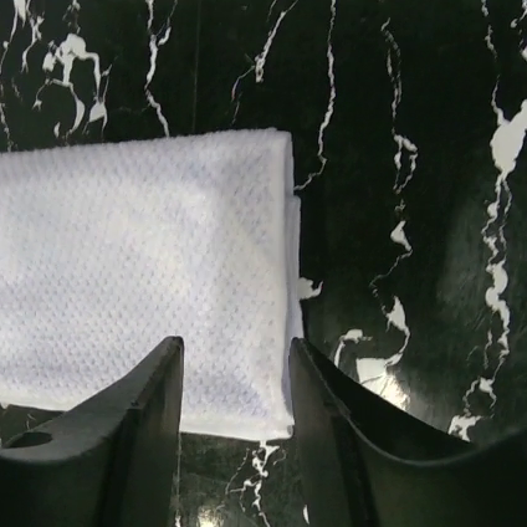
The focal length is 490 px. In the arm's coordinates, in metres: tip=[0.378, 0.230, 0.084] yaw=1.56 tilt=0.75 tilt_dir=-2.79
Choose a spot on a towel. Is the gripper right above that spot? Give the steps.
Towel: pixel (30, 274)
Going straight down, the gripper lands at: (275, 314)
Gap right in the image ≈ -0.122 m
Gap up in the image ≈ 0.011 m
Image right, in the arm's axes = (cos(yaw), sin(yaw)) = (cos(1.56), sin(1.56)) = (0.011, 1.000)
Image up, in the arm's axes = (-sin(yaw), cos(yaw)) = (-1.000, 0.011)
Move = gap right × image right + gap up × image up = -0.122 × (0.011, 1.000) + 0.011 × (-1.000, 0.011) = (-0.012, -0.122) m
New position = tip + move = (0.378, 0.230) + (-0.012, -0.122) = (0.366, 0.108) m
Distance to move = √((-0.012)² + (-0.122)²) = 0.123 m
Lined up (within 0.02 m)? 0.123 ≥ 0.02, so no
